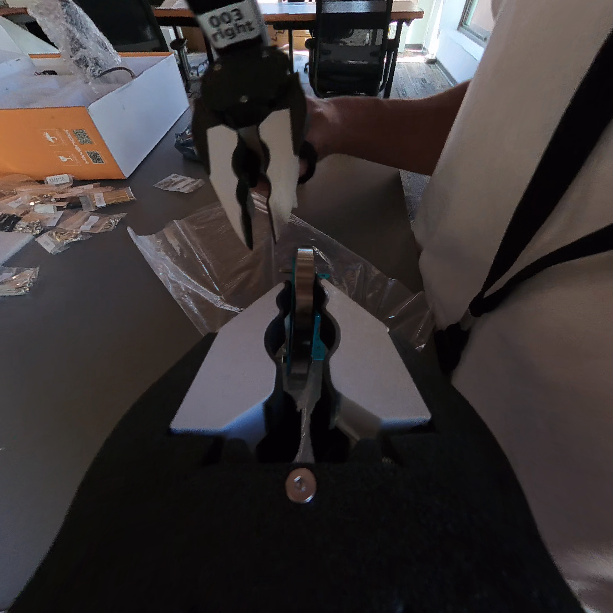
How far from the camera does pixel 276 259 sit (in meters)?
0.275

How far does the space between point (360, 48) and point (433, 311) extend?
2272 millimetres

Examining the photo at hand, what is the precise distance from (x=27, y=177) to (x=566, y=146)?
576 millimetres

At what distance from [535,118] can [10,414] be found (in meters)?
0.377

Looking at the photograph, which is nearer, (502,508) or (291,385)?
(502,508)

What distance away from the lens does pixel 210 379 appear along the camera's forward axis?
0.076 m

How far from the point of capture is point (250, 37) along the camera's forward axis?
7.70 inches

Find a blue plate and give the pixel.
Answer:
(316, 335)

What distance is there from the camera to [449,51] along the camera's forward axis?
3461mm

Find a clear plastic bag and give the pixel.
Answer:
(205, 265)

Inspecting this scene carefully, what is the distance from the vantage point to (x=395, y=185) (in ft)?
1.199

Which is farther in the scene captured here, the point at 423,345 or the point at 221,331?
the point at 423,345

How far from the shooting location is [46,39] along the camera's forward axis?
1894mm

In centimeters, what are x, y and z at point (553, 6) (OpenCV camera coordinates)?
(11.9, -14.5, 12.4)

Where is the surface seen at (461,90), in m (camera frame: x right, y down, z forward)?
(0.168, -0.233, 0.278)

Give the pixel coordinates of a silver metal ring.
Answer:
(304, 282)

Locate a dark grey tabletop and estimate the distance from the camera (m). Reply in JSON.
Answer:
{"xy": [83, 331], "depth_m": 0.222}

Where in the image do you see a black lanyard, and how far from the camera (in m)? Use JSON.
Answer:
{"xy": [537, 199], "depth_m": 0.130}

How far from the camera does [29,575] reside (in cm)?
13.4

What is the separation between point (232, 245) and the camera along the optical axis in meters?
0.289

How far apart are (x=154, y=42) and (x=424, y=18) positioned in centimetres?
472.6

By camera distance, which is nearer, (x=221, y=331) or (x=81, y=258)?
(x=221, y=331)
